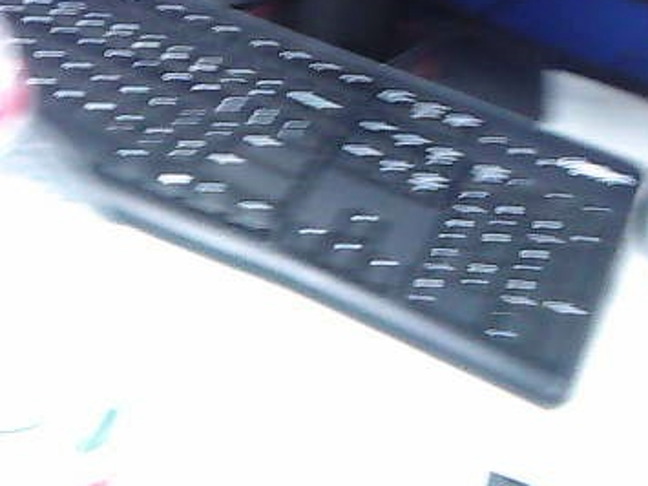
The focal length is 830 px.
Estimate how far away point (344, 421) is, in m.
0.356
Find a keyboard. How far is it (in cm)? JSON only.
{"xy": [347, 179], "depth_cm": 42.2}
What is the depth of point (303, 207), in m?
0.411
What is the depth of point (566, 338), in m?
0.373
